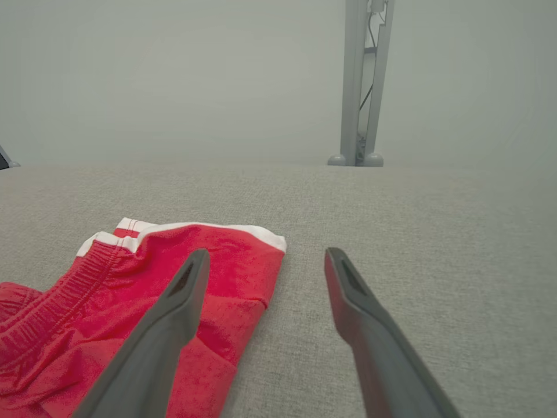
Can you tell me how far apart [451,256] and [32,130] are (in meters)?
0.97

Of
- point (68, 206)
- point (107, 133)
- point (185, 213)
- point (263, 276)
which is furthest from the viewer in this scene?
point (107, 133)

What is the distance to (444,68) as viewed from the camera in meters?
0.50

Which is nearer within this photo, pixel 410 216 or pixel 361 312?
pixel 361 312

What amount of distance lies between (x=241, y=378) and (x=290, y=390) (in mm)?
28

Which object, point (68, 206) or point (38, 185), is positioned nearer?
point (68, 206)

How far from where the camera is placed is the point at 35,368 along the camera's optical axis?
4.99 inches

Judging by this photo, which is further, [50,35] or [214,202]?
[50,35]

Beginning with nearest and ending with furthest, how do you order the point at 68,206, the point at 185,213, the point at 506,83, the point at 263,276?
the point at 263,276, the point at 185,213, the point at 68,206, the point at 506,83

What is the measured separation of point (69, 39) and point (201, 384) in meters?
0.74

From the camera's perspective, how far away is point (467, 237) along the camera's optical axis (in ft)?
0.76

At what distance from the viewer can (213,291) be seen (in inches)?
6.62

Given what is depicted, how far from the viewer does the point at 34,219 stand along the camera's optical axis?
30.0cm

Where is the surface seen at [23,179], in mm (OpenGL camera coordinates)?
(-389, 45, -406)

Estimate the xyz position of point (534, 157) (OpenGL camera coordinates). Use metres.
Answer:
(0.490, 0.100, -0.565)

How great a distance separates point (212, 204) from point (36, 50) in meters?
0.65

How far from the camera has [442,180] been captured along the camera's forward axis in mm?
307

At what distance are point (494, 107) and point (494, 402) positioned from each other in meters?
0.55

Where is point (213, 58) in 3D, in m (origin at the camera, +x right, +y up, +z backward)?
(-0.130, 0.294, -0.553)

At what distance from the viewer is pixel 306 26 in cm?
49.9

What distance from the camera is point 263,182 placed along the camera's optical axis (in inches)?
13.05

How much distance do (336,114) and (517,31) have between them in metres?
0.30

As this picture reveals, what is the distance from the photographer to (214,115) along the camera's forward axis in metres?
0.62
